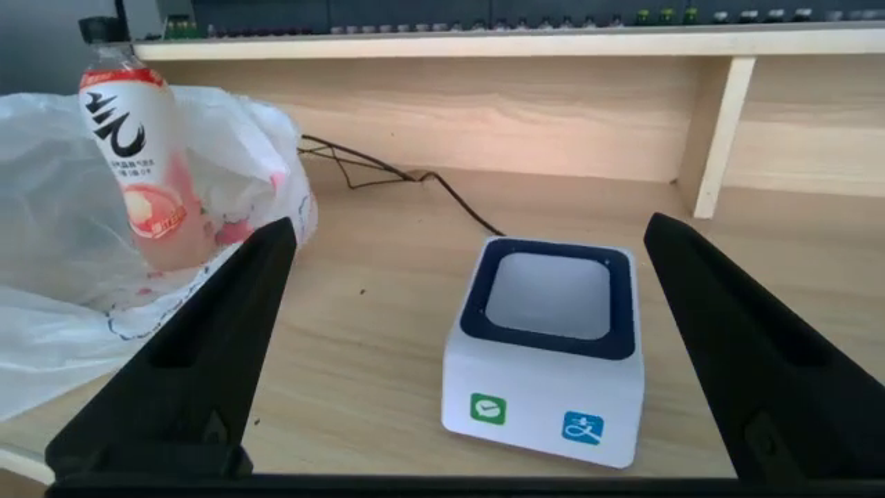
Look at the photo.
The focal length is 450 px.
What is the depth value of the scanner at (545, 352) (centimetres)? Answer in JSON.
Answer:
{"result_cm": 21.0}
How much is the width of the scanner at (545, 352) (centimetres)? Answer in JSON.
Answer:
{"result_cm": 9.0}
